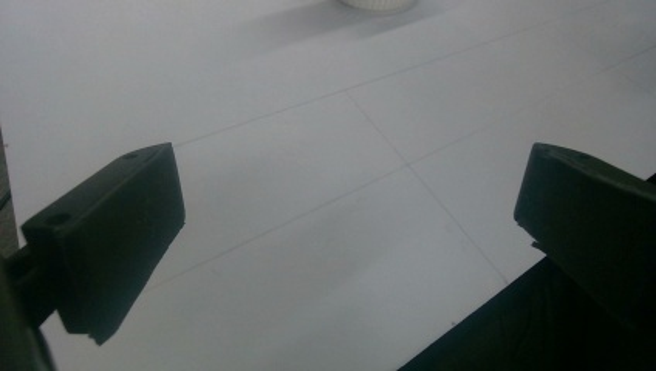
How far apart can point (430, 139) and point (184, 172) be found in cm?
19.5

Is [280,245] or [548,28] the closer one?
[280,245]

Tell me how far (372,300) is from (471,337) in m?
0.062

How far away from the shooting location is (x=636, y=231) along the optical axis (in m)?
0.063

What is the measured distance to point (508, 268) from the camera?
0.744 feet

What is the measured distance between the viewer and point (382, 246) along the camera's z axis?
22.3 cm

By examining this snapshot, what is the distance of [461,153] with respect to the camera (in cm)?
27.8

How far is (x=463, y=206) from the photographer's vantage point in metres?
0.250

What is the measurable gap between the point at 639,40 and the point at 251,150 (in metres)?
0.498

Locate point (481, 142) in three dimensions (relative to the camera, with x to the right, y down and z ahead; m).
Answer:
(0.132, -0.037, 0.288)

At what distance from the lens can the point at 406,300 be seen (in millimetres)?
206

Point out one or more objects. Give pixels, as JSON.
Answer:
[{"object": "basket", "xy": [379, 5]}]

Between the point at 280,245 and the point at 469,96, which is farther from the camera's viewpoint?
the point at 469,96

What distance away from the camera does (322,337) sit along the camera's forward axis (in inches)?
7.40

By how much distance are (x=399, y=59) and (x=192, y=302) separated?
11.17 inches

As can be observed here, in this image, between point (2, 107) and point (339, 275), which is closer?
point (339, 275)

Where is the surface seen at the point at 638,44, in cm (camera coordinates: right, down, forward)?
(38.2, -17.5, 41.2)

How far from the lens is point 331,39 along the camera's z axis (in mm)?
339
